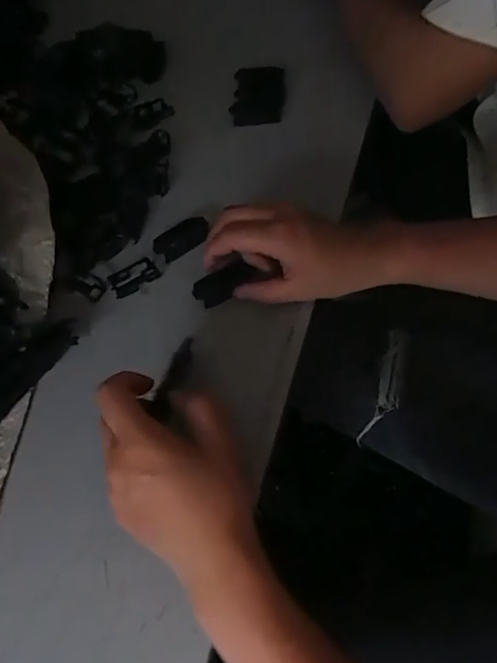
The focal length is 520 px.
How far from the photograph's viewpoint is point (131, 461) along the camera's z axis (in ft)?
0.922

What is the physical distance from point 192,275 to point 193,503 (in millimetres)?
204

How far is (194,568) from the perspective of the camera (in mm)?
266

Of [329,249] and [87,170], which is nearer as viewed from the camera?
[329,249]

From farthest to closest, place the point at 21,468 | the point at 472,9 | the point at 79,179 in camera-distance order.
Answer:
1. the point at 79,179
2. the point at 472,9
3. the point at 21,468

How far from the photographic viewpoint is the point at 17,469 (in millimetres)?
355

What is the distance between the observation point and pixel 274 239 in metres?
0.368

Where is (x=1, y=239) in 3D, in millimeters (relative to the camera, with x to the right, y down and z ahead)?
(-189, -71, 401)

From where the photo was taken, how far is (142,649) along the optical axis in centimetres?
30.0

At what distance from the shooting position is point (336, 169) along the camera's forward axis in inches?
19.02

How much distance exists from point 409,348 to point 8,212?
1.179ft

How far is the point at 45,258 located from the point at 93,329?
0.067m

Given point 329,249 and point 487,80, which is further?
point 487,80

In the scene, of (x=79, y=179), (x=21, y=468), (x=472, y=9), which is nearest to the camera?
(x=21, y=468)

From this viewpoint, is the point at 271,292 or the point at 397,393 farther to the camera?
the point at 397,393

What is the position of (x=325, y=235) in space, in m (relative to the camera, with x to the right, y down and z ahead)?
(0.055, -0.068, 0.373)

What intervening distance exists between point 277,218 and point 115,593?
0.877ft

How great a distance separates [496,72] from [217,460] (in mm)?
382

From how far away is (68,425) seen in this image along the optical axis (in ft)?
1.212

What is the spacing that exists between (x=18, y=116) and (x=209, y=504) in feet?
1.447

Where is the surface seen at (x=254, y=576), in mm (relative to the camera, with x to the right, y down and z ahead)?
(3, 126, 265)

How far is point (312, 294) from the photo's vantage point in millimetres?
388

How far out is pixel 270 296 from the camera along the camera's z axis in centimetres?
39.5
